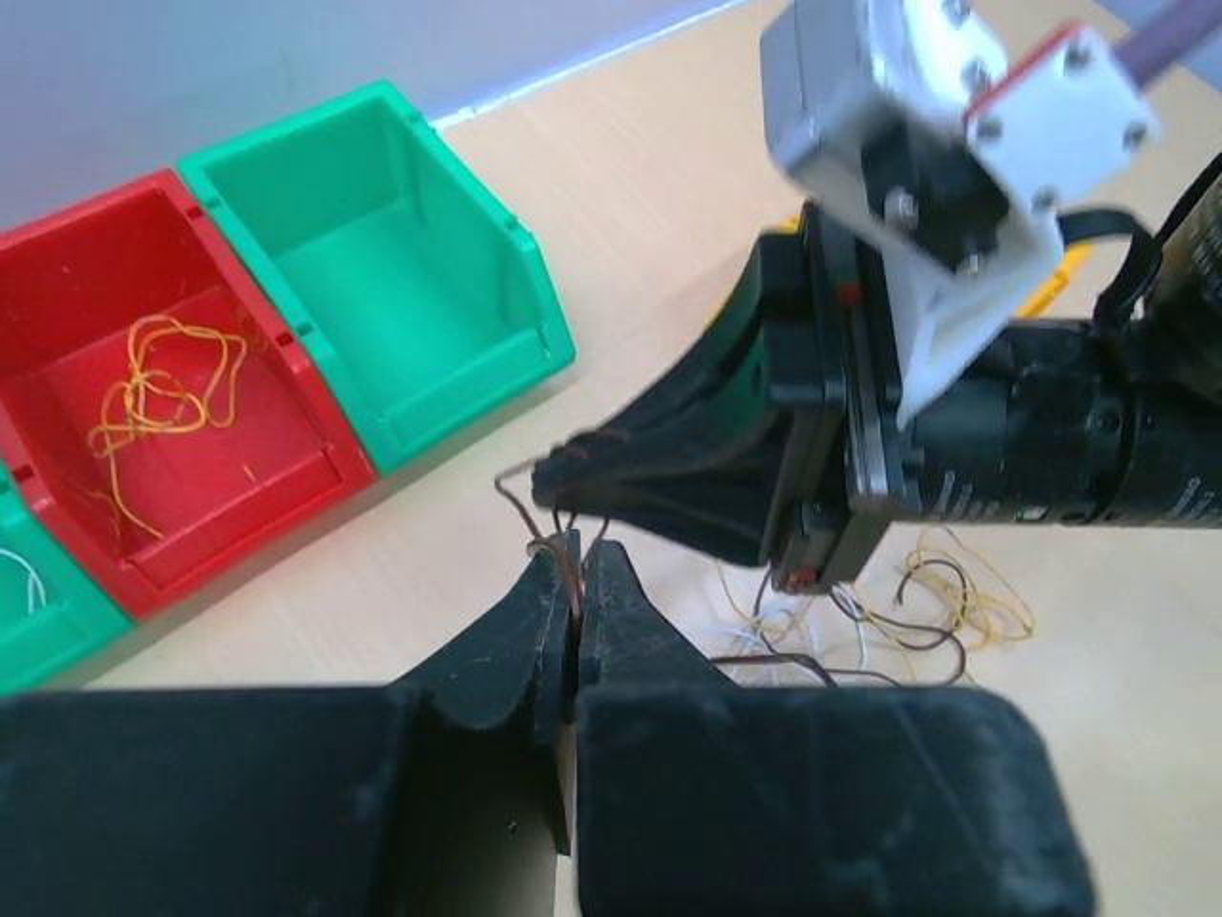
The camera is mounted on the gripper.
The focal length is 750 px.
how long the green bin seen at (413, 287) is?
Looks like 0.183 meters.
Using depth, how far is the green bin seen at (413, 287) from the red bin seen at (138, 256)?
I'd say 0.139 meters.
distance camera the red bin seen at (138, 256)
0.376 meters from the camera.
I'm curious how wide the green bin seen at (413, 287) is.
Approximately 0.119 meters.
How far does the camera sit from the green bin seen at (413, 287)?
Approximately 0.438 meters.
